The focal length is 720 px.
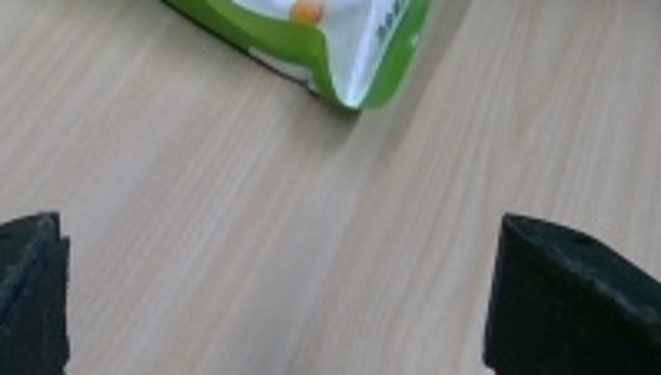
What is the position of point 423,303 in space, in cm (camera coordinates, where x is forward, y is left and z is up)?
(19.8, -2.4, -3.1)

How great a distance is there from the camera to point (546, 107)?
262 mm

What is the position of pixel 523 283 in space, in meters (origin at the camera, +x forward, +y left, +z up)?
(0.097, -0.024, -0.012)

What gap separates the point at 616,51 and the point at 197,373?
208mm

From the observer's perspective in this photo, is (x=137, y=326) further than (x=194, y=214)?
No

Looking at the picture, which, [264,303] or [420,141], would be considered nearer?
[264,303]

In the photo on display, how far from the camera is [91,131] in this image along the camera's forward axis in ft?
0.67

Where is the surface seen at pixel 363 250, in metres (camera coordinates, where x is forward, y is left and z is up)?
(0.203, -0.008, -0.018)

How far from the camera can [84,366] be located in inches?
6.34

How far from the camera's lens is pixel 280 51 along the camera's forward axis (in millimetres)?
228

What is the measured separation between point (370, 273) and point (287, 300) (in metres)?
0.03

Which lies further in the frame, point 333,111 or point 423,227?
point 333,111

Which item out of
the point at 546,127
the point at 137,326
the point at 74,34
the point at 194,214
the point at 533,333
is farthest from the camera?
the point at 546,127

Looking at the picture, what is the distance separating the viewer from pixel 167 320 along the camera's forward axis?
174 millimetres

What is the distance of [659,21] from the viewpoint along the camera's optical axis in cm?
31.3

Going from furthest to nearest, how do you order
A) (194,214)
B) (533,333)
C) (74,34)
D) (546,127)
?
(546,127)
(74,34)
(194,214)
(533,333)

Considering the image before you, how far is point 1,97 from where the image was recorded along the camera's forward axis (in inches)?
8.00

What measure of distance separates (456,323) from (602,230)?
6.4 cm

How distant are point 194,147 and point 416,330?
0.08m

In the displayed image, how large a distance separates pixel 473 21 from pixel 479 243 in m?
0.10

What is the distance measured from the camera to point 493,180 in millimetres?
233

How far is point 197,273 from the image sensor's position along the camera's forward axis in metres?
0.18

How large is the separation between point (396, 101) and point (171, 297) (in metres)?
0.11
